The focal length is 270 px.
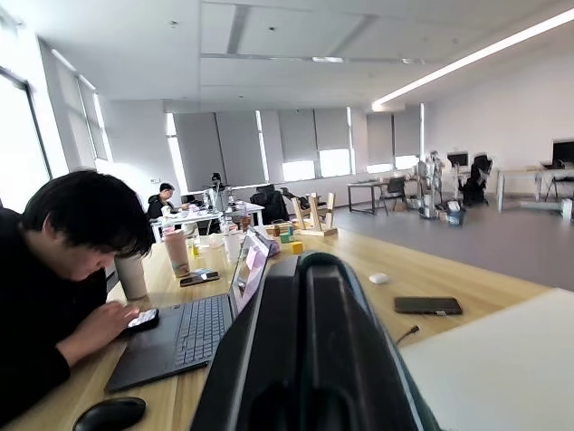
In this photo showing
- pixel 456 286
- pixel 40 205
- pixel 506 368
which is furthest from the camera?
pixel 456 286

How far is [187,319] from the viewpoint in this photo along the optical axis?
26.57 inches

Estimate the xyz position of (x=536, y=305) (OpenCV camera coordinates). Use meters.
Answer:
(0.509, 0.184, 0.533)

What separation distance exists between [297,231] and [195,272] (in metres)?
0.602

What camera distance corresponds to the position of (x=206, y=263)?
3.716 ft

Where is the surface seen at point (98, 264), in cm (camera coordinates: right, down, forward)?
(-37.7, 9.9, 55.3)

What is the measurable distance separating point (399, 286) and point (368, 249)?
0.321 metres

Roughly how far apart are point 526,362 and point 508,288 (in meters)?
0.270

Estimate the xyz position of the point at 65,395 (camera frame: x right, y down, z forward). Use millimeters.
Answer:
(-394, 320, 471)

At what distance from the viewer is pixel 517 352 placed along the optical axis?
1.374 ft

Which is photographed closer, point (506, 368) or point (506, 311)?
point (506, 368)

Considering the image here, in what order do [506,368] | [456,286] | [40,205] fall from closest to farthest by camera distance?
1. [506,368]
2. [40,205]
3. [456,286]

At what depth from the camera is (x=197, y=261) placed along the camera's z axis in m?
1.179

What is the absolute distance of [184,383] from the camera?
46.8 cm

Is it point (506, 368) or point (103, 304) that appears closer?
point (506, 368)

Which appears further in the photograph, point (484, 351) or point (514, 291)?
point (514, 291)

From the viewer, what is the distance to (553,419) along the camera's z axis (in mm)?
300

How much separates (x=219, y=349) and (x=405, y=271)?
82.5 centimetres

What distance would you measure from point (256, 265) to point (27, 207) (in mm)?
458

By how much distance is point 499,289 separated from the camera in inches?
24.32

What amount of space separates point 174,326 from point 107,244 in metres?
0.256

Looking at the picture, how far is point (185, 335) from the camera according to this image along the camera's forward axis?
23.87 inches

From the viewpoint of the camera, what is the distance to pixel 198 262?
1177mm
